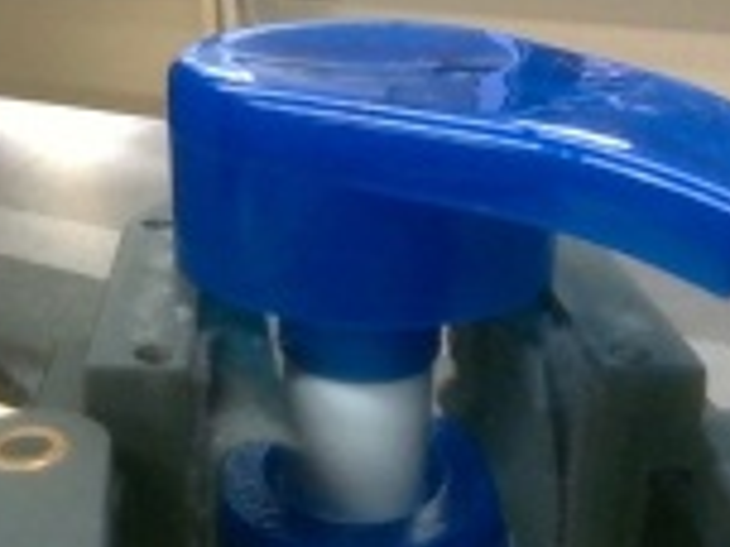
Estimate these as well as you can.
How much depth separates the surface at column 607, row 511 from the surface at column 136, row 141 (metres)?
2.46m.

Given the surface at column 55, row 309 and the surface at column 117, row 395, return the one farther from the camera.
The surface at column 55, row 309.

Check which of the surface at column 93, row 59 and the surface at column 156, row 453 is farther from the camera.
The surface at column 93, row 59.

